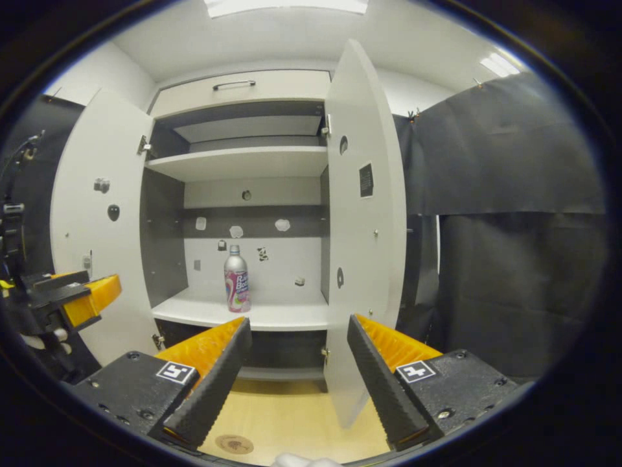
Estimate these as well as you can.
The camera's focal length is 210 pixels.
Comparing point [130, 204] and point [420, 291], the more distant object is point [420, 291].
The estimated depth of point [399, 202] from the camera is 176 mm.
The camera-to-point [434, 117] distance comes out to 823 mm.
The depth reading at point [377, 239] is 211 mm.
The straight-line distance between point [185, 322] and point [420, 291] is 1080 mm.
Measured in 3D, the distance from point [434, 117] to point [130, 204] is 1384 mm.
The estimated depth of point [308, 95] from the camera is 440 mm.
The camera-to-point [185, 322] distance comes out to 409 mm.
